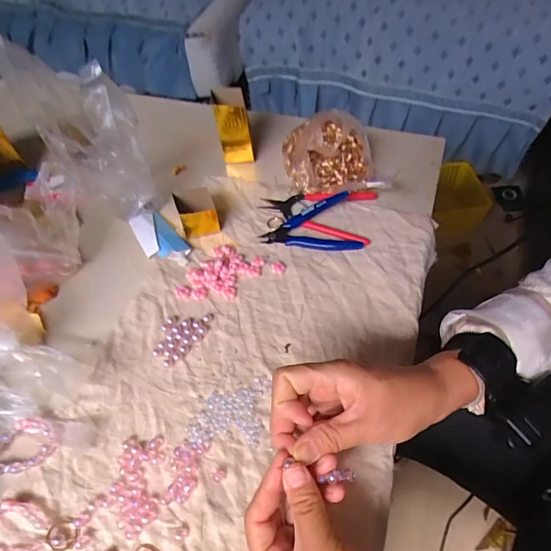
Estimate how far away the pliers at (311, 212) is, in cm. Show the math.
Edges: (261, 240), (364, 192)
Actual size parallel to the image plane ≈ 13.7 cm
Size in the image = sqrt((364 - 261)^2 + (240 - 192)^2) = 114 px
Focal length ≈ 410 px
Depth = focal length * actual size / size in the image = 410 * 13.7 / 114 = 49.3 cm
